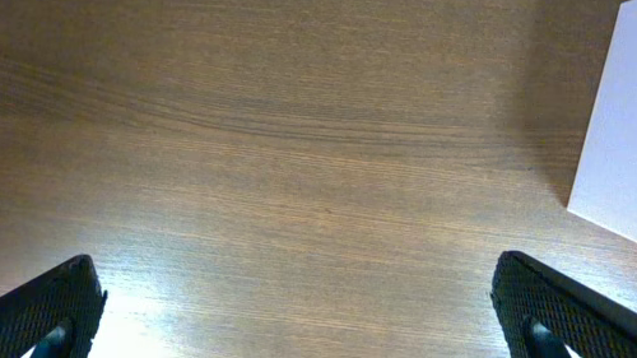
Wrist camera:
**Would a 10in advance of the TCP along its approach vector fall short of the box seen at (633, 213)? Yes or no?**
No.

**Left or right of the gripper: the box? Tell me briefly.**
The box lies to the gripper's right.

